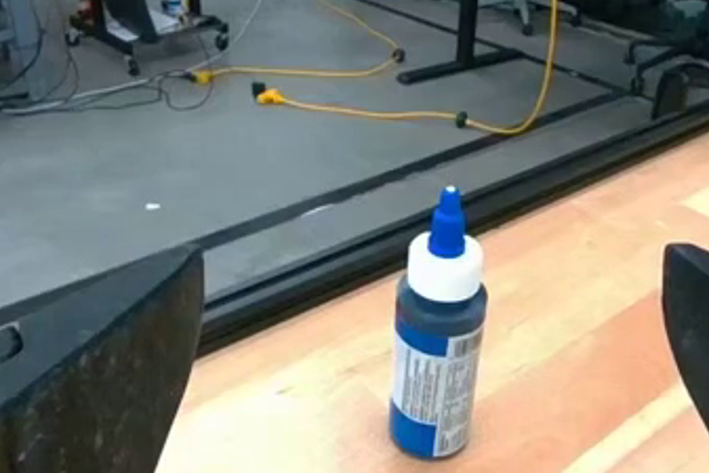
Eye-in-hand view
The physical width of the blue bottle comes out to 3.2 cm.
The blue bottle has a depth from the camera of 24.9 cm.
